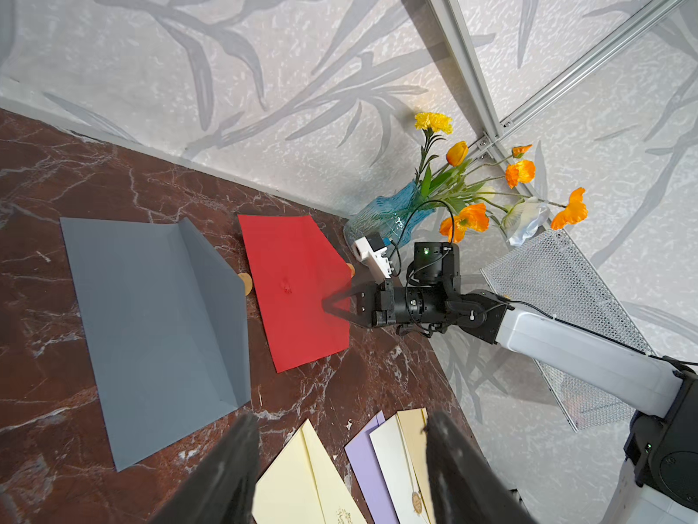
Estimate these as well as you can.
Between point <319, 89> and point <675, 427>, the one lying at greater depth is point <319, 89>.
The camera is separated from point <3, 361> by 8.0 inches.
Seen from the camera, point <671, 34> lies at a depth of 24.3 inches.
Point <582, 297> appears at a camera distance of 25.7 inches.
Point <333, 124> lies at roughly 21.5 inches from the camera.
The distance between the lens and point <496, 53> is 22.4 inches.
